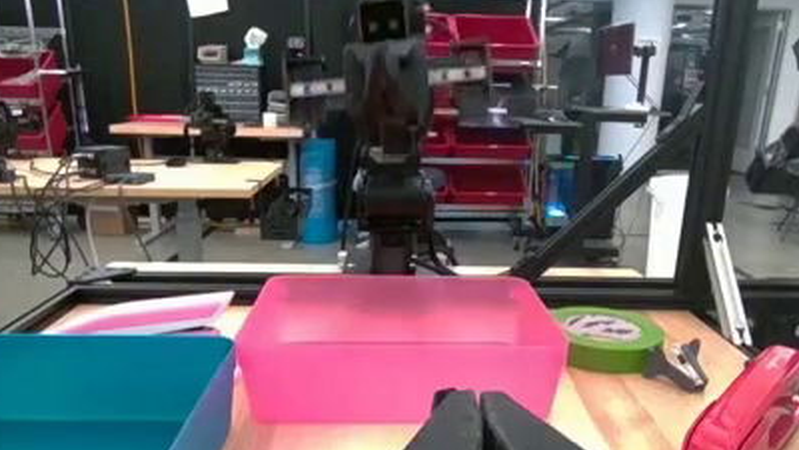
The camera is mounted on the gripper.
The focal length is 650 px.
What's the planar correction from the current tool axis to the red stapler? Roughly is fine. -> 196 mm to the right; 156 mm down
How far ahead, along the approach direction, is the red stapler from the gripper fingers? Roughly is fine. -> around 270 mm
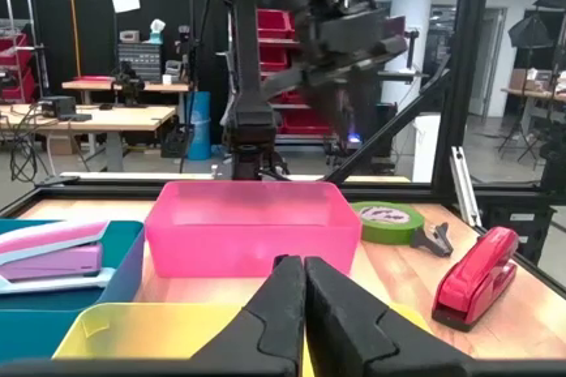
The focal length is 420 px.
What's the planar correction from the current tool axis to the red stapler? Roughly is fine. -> 200 mm to the right; 156 mm down
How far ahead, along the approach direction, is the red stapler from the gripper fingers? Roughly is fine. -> around 272 mm
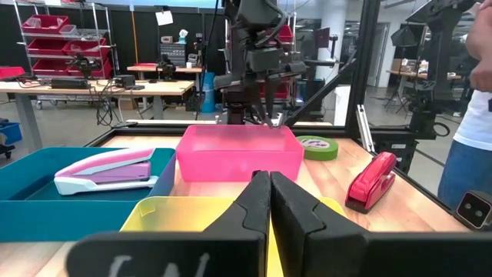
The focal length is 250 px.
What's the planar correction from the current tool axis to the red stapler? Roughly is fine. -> 195 mm to the right; 154 mm down
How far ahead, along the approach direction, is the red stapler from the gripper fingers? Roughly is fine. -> around 268 mm
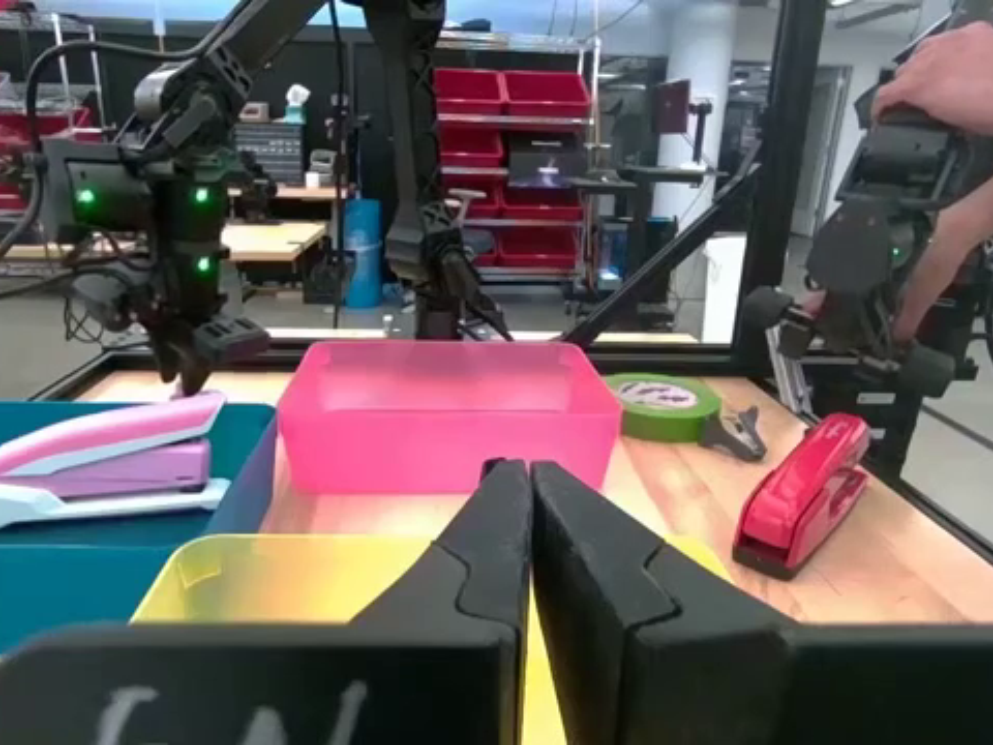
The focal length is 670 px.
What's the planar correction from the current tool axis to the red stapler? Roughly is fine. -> 196 mm to the right; 156 mm down
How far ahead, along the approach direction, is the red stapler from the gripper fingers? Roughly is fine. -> around 268 mm
